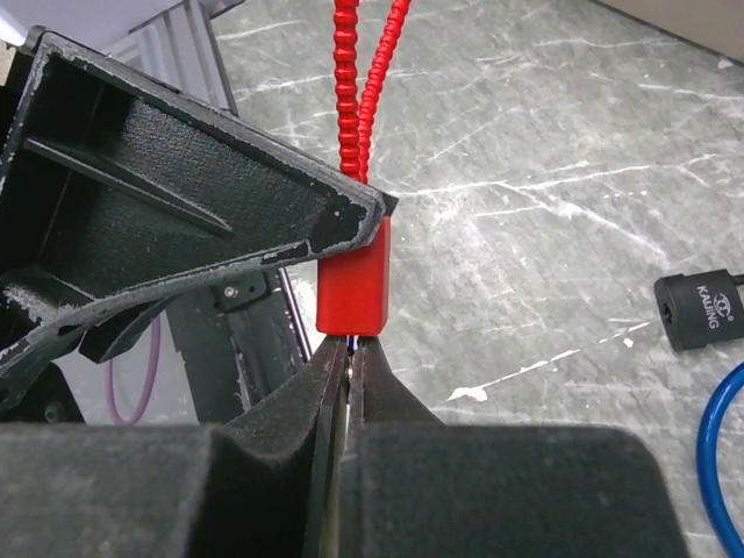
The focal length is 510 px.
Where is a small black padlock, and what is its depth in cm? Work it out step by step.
Position in the image: (701, 307)
Edge pixels: (718, 270), (735, 338)
Apparent size = sqrt((735 - 718)^2 + (338 - 270)^2) = 70 px
Actual size: about 5.1 cm
Depth = focal length * actual size / apparent size = 510 * 5.1 / 70 = 37.2 cm
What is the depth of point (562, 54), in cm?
47.2
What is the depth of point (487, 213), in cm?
45.6
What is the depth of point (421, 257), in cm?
46.3
